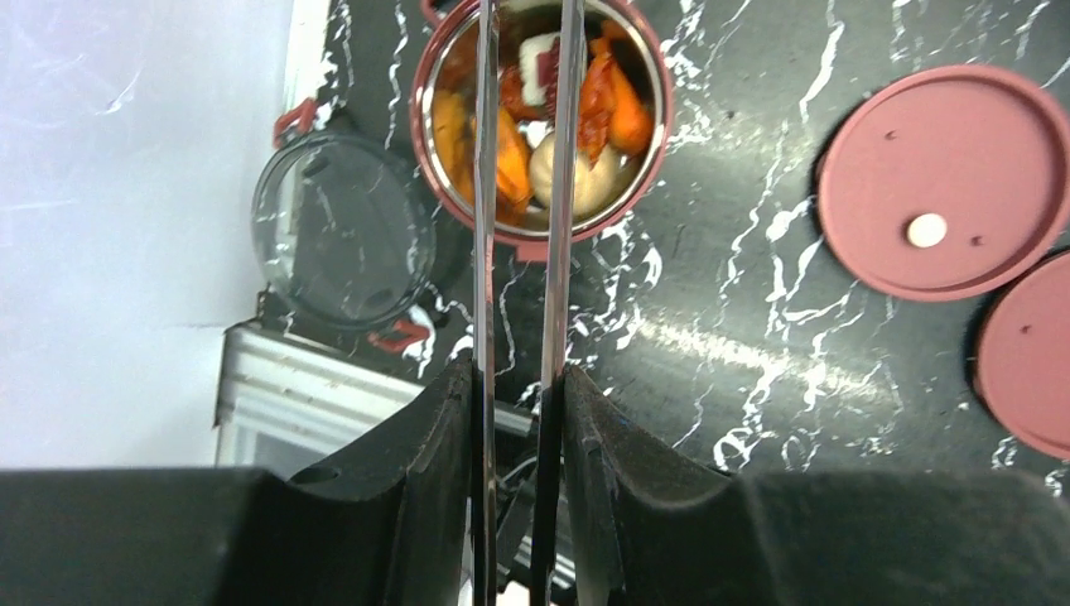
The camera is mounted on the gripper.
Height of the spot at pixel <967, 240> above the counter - 0.0 inches.
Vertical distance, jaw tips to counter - 10.4 inches.
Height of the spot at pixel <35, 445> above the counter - 6.5 inches.
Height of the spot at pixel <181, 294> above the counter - 2.4 inches.
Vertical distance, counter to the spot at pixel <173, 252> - 2.9 inches.
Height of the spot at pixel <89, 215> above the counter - 5.4 inches.
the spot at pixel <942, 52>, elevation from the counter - 0.0 inches.
